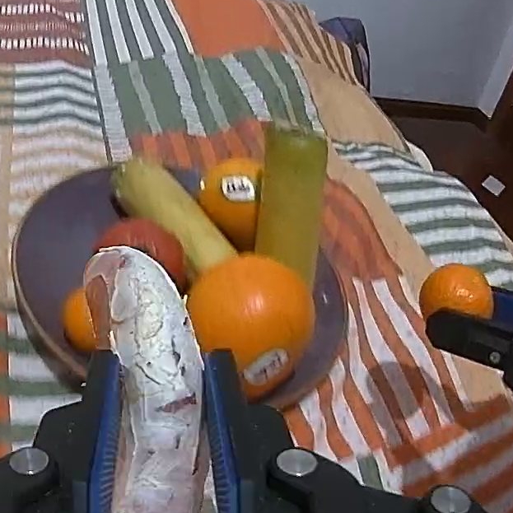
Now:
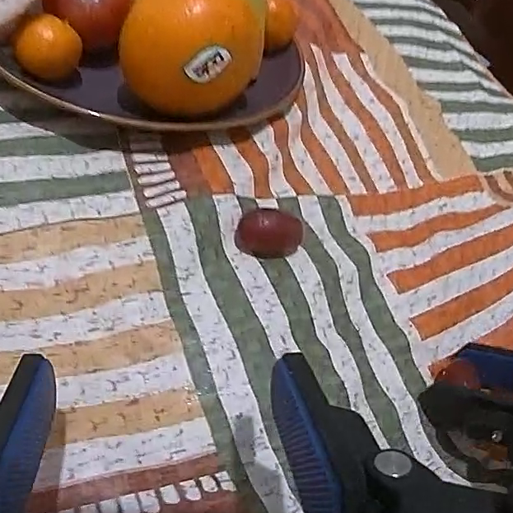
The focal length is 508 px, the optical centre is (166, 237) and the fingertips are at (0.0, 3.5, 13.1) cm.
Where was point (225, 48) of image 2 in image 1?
[283, 349]
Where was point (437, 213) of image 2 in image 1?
[467, 449]
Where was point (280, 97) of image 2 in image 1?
[326, 360]
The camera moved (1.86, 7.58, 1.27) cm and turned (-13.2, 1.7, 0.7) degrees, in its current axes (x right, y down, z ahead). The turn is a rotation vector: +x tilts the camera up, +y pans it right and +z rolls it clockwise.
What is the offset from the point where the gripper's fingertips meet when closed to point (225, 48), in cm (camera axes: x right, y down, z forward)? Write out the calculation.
In image 1: (283, 349)
Lens distortion: too large to triangulate
Depth by eye ~ 19.7 cm
Right of the camera ~ 2.4 cm
Down from the camera ~ -7.7 cm
Offset = (right, down, depth) - fingertips = (2.4, -7.7, 19.7) - (0.0, 3.5, 13.1) = (2.4, -11.2, 6.6) cm
Would closing now pinch that exact spot? no
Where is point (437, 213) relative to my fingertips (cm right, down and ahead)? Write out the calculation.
In image 1: (467, 449)
Lens distortion: too large to triangulate
Depth by eye ~ 25.2 cm
Right of the camera ~ 15.0 cm
Down from the camera ~ -1.3 cm
Offset = (right, down, depth) - fingertips = (15.0, -1.3, 25.2) - (0.0, 3.5, 13.1) = (15.0, -4.8, 12.1) cm
Would closing now pinch that exact spot? no
